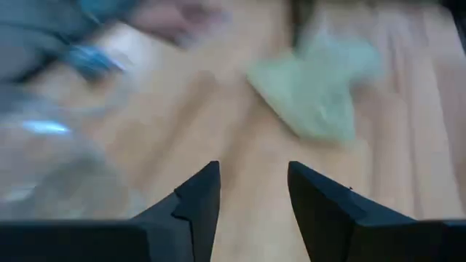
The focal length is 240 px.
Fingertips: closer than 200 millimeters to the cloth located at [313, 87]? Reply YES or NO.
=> NO.
